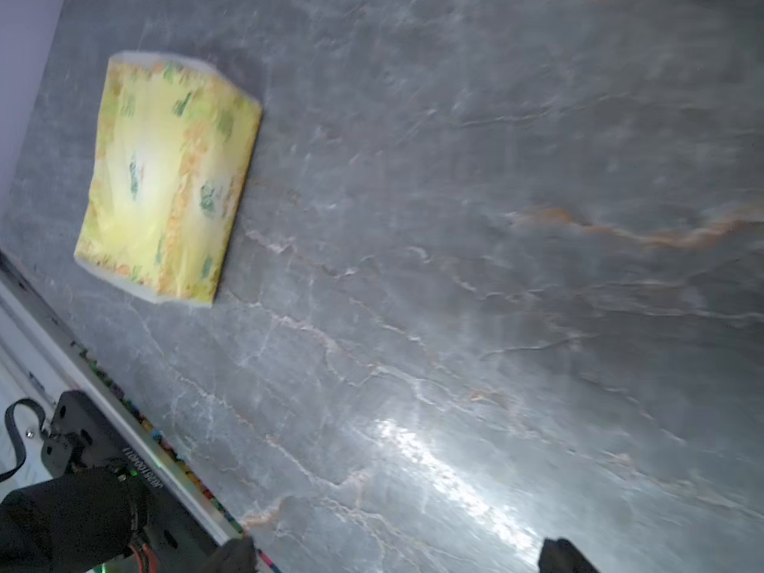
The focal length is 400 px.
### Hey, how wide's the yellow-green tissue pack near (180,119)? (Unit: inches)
Around 3.8 inches

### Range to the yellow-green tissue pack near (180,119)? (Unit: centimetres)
Around 22.2 centimetres

